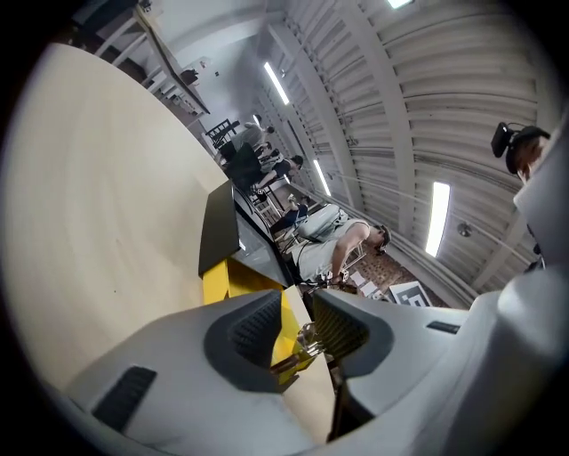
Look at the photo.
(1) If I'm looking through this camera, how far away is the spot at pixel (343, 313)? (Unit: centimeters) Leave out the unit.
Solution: 6.8
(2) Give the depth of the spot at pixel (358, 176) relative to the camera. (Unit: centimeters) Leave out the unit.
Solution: 290.1
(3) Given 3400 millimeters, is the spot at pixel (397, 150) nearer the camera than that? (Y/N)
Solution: Y
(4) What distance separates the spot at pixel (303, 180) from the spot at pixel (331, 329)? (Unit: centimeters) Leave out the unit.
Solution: 437.2
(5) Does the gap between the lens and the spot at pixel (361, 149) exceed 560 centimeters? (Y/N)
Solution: N
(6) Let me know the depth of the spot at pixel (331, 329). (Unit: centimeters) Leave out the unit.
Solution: 8.1
